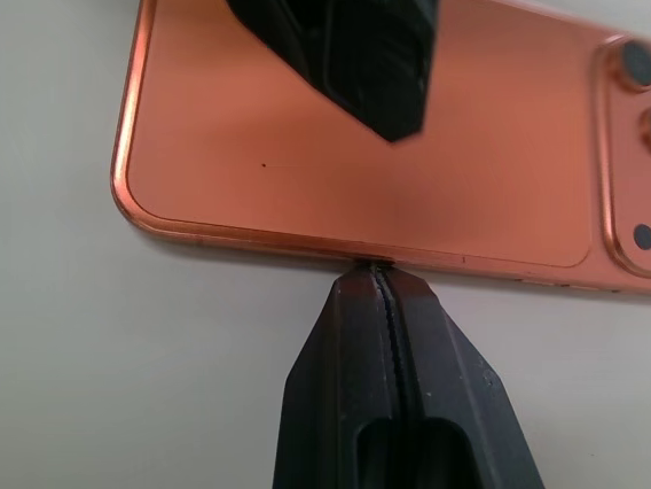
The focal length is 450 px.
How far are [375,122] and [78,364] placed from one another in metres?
0.075

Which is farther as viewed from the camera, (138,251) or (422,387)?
(138,251)

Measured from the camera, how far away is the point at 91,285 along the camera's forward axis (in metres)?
0.094

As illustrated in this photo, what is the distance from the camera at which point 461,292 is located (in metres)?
0.108

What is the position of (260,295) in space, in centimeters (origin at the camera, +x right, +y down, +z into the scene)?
(-1.4, 1.1, 9.8)

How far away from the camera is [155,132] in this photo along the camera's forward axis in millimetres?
95

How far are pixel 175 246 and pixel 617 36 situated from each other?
138 millimetres

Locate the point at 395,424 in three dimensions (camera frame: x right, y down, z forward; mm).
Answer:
(9, 23, 56)

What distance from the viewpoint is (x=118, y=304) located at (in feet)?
0.309

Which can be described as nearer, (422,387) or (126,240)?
(422,387)

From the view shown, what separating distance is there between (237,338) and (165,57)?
6.1cm

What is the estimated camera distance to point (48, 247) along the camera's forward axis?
0.308 ft

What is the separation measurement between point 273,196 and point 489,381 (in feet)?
0.185

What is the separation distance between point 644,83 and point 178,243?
13.4cm

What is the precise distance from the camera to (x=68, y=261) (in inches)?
3.71

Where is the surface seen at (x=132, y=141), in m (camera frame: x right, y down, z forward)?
(-0.040, -0.021, 0.094)

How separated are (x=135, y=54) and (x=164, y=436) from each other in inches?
3.12

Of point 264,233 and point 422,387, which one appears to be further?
point 264,233

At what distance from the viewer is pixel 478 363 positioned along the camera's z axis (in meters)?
0.065

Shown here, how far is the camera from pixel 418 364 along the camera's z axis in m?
0.061

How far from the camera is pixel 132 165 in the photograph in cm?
9.4
